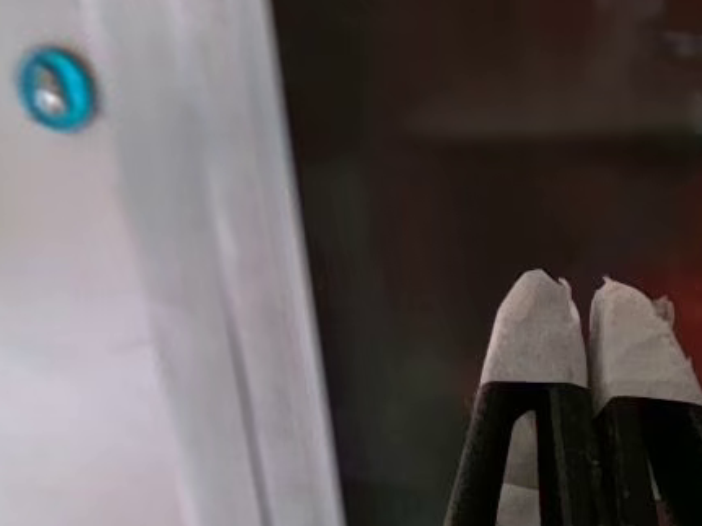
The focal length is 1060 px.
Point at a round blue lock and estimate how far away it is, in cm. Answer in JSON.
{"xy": [56, 88], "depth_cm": 63.9}
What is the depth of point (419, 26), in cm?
36.8
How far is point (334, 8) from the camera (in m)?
0.369
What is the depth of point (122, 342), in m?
0.709
